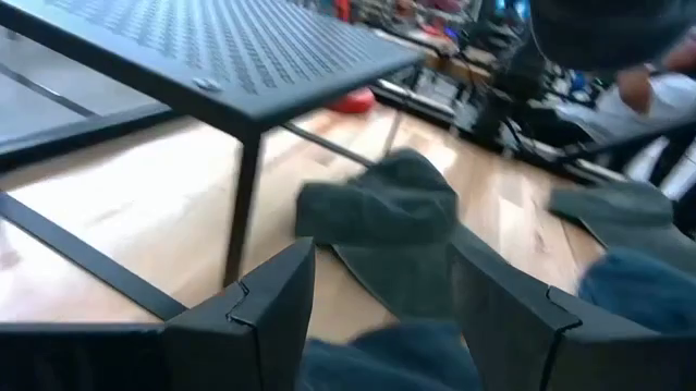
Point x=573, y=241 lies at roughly 17.4 inches from the camera.
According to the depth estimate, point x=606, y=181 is 26.4 inches from the camera.
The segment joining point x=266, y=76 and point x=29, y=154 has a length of 10.5 inches.
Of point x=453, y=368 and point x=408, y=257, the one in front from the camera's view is point x=453, y=368.
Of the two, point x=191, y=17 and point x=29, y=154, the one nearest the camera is point x=191, y=17.
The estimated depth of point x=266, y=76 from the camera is 6.9 inches.
